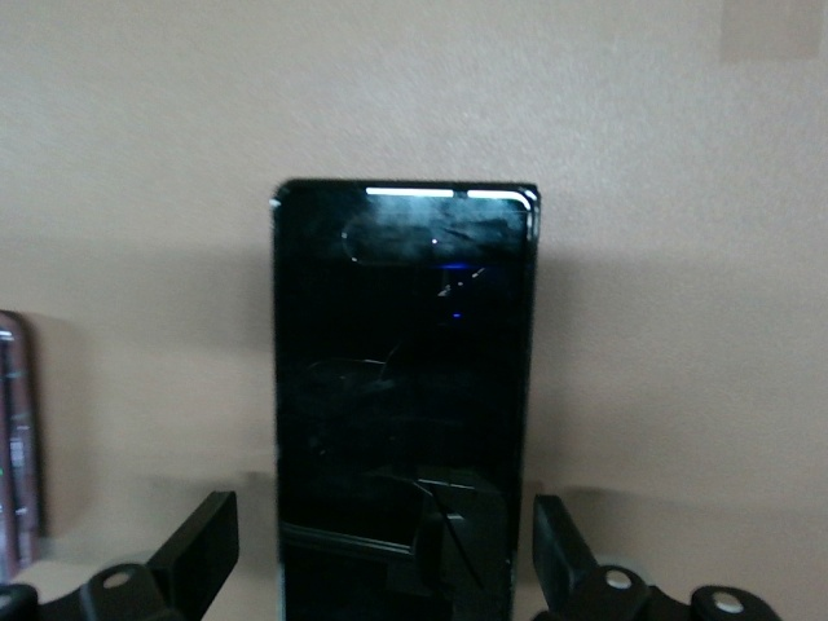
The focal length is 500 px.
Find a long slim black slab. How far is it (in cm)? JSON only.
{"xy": [404, 364], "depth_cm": 13.4}
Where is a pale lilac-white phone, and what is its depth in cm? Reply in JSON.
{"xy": [14, 441], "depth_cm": 15.4}
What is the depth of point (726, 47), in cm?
12.1
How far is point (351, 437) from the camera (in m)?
0.14
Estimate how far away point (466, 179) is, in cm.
13.2
